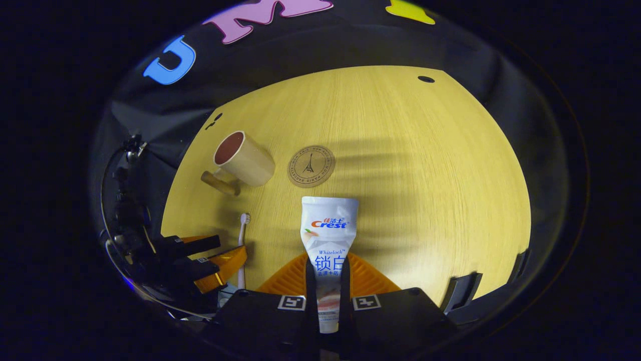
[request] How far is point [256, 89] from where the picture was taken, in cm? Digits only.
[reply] 57.7
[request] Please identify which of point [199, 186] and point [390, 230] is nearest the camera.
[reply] point [390, 230]
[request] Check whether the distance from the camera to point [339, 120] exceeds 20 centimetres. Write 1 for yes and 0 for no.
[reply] 1
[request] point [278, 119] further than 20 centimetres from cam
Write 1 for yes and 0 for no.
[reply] 1
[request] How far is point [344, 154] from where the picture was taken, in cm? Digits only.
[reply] 28.8
